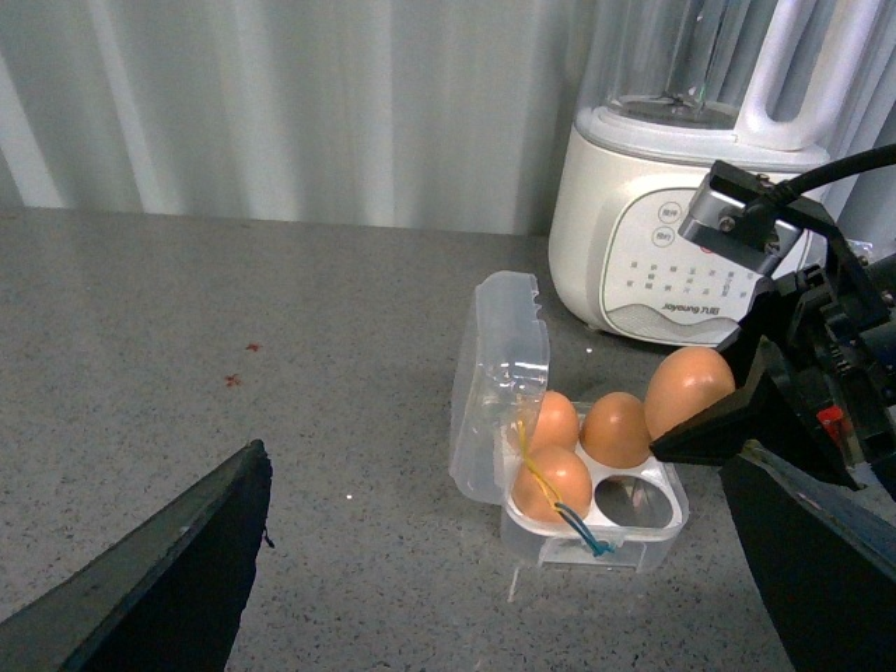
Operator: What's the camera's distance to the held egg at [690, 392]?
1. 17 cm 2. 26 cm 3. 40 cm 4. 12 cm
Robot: 2.
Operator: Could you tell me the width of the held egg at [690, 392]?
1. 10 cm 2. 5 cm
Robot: 2.
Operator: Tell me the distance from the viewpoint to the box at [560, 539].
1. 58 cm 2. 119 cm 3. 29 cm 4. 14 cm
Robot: 3.
